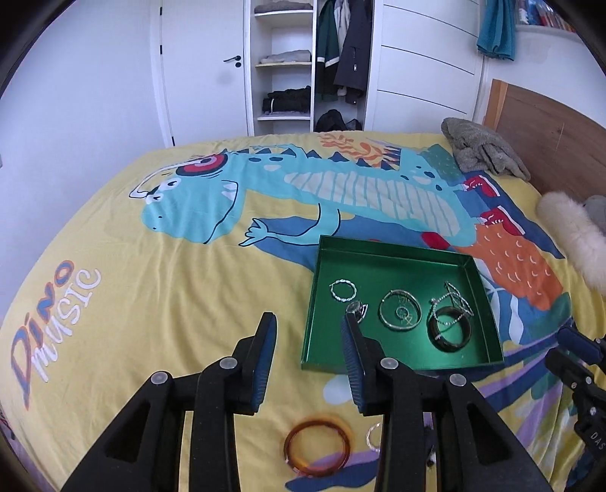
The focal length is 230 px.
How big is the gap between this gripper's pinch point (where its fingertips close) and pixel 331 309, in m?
0.21

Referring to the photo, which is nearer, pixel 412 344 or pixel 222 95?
pixel 412 344

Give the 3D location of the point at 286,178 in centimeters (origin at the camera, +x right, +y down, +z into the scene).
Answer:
(-5.8, -21.0, 59.4)

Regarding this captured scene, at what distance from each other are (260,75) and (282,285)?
4.940ft

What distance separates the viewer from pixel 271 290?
0.35m

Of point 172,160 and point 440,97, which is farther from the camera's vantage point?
point 440,97

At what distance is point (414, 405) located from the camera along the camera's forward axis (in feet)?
0.18

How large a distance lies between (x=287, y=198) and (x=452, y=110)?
134.2 cm

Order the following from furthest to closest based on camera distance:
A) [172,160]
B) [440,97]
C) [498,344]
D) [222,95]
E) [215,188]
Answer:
[222,95]
[440,97]
[172,160]
[215,188]
[498,344]

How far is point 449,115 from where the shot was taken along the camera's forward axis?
3.512 feet

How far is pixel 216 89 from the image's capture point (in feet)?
4.94

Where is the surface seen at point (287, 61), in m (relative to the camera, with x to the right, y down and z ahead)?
(-0.129, -1.203, 1.044)

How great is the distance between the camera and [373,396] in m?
0.06

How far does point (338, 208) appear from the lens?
0.49 metres

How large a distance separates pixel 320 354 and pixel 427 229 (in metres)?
0.34

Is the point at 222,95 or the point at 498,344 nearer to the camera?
the point at 498,344

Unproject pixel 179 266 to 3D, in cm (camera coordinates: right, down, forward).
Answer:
(-22.7, 1.5, 36.8)

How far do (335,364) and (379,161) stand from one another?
670 mm

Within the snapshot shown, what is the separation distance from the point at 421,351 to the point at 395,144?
0.89 metres

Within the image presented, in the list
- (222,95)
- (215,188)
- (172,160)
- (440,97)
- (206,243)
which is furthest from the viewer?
(222,95)

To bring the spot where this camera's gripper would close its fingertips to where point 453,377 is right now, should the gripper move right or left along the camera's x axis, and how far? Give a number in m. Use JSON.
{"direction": "right", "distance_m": 0.051}

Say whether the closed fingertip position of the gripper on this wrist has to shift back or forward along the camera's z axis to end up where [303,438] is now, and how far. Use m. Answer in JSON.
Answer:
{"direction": "forward", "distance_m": 0.079}

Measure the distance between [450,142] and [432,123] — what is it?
0.54m

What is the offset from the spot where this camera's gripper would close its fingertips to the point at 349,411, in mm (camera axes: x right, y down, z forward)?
(49, 147, 100)

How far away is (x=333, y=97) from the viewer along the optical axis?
127.7 centimetres

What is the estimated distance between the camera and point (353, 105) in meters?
1.38

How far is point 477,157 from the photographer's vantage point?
581mm
